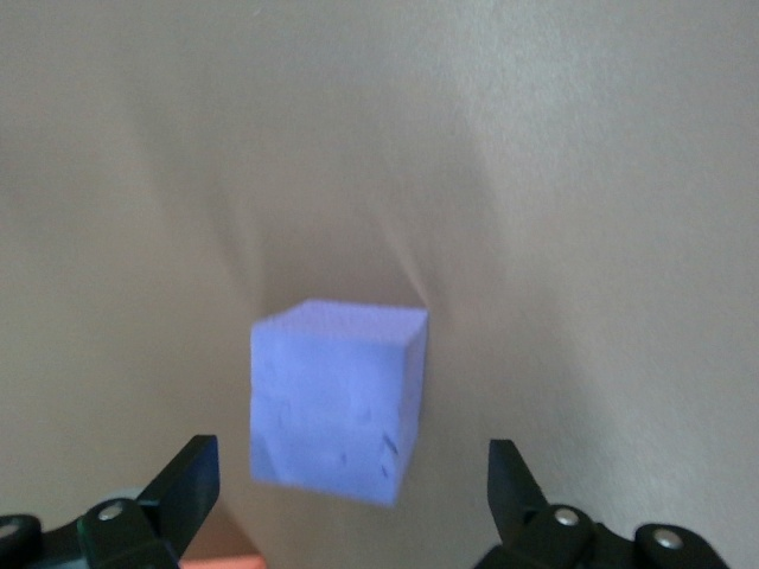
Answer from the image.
Operator: Fingertips to the soft purple foam cube at 338,366: how far (m)? Roughly is fine. Reply in plain English.
Robot: From the fingertips, the distance to the soft purple foam cube at 338,366 comes to 0.03 m.
